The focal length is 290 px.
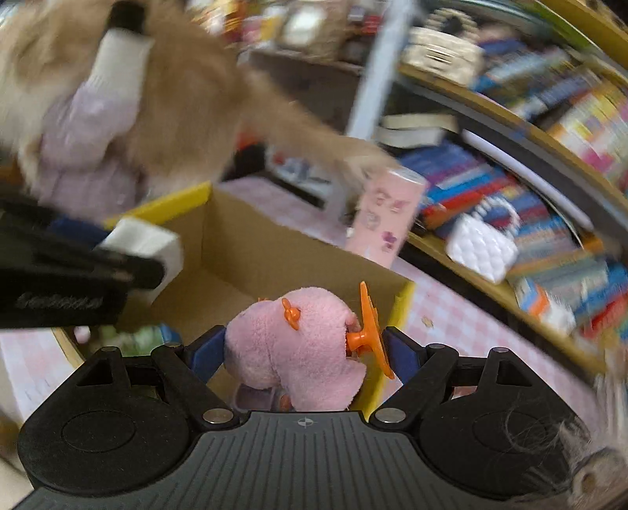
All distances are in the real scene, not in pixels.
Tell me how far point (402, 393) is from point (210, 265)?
32.7cm

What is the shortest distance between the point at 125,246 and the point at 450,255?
1.668ft

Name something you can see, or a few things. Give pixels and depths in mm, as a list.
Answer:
- pink plush toy (298, 345): 114 mm

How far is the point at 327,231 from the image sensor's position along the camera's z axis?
0.548 metres

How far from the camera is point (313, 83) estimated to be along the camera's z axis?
823mm

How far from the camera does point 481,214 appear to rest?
0.468 meters

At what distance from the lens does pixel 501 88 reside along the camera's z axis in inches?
14.59

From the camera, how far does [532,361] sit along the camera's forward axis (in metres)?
0.381

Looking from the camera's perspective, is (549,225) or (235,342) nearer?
(235,342)

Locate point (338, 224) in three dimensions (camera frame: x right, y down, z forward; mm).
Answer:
(71, -73, 583)

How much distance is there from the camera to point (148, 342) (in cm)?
21.8

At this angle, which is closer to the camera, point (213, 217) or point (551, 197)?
point (213, 217)

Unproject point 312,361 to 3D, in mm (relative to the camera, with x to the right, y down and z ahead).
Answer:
(4, 40, 112)

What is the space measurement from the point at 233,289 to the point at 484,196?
470 mm

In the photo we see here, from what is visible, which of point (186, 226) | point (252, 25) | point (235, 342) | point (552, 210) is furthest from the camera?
point (252, 25)

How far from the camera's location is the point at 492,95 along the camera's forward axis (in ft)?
1.276

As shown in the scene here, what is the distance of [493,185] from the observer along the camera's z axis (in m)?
0.466

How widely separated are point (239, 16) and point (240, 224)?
74.0cm
